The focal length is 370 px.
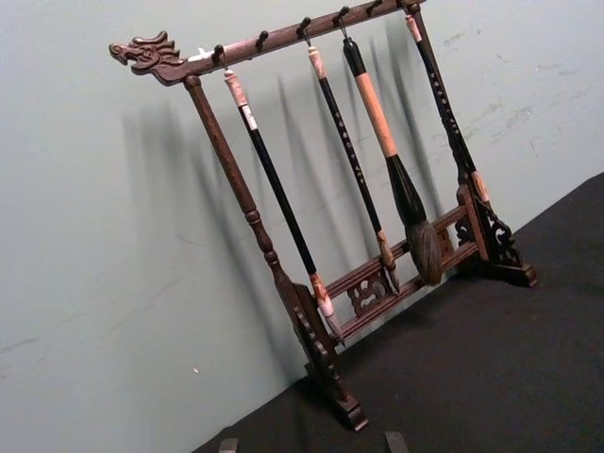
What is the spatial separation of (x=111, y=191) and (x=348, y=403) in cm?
31.1

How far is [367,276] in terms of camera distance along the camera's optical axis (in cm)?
37.4

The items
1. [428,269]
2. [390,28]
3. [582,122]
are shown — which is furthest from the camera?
[582,122]

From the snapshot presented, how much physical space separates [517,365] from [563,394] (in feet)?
0.131

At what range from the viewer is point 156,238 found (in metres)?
0.396

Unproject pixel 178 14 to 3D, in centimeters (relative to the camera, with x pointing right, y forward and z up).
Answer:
(-13.7, 40.6, 22.7)

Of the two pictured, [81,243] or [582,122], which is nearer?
[81,243]

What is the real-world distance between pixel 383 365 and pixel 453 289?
13.7cm

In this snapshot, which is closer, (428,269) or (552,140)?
(428,269)

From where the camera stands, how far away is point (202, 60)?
30.9cm

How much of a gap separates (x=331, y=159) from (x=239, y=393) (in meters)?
0.297

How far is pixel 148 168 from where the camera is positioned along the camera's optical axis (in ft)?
1.289

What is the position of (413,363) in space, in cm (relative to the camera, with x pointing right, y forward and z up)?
(11.0, 36.9, -14.2)

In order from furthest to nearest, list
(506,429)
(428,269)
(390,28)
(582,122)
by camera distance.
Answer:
(582,122)
(390,28)
(428,269)
(506,429)

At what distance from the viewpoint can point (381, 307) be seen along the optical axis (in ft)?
1.220

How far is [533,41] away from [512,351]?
1.531 ft

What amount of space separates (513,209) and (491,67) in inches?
8.23

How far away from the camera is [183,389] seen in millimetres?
407

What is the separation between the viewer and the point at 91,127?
1.233 feet

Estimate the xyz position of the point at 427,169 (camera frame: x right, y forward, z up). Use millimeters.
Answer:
(169, 509, 71)

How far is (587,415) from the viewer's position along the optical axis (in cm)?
28.1

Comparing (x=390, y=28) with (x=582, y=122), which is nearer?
(x=390, y=28)

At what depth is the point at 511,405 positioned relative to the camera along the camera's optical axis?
0.303 metres
